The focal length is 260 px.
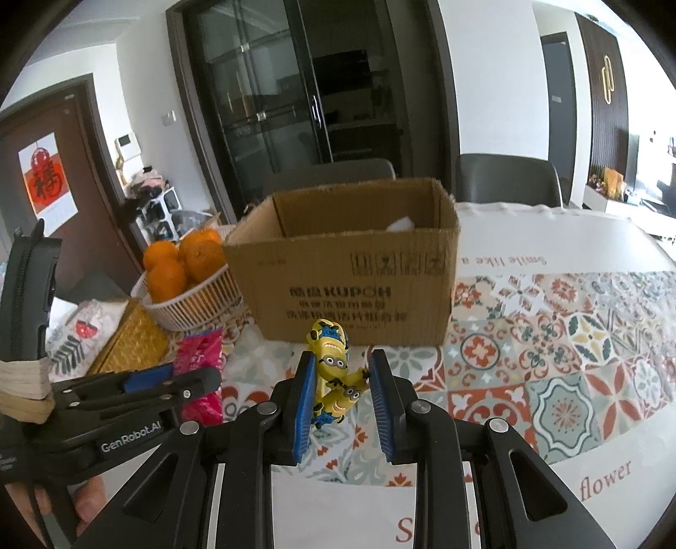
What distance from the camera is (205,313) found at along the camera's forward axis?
379 millimetres

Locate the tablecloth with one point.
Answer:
(571, 359)

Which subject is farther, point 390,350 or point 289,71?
point 289,71

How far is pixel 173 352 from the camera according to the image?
0.350 m

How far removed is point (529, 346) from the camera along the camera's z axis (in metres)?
0.252

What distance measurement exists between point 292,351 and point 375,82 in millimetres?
3041

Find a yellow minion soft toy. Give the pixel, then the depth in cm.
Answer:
(334, 372), 11.9 cm

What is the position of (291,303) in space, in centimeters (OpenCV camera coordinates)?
(-5.4, 1.3, 27.6)

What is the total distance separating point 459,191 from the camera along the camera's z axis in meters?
0.614

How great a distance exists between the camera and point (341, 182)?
2.055ft

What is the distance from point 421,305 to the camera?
24.4 cm

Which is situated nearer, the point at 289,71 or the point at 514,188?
the point at 514,188

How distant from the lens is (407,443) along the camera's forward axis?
0.065m

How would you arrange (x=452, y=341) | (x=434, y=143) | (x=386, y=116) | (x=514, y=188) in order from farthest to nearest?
(x=386, y=116)
(x=434, y=143)
(x=514, y=188)
(x=452, y=341)

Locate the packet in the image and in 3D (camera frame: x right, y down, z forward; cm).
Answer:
(199, 351), at (-10.3, 4.4, 16.5)

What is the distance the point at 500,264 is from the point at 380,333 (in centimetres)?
25.5

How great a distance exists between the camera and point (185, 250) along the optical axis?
0.384m

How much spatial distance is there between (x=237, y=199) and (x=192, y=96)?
0.828 m

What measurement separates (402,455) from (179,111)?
75.75 inches

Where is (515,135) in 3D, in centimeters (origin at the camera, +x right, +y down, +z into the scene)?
(95.1, -85.3, 100.1)
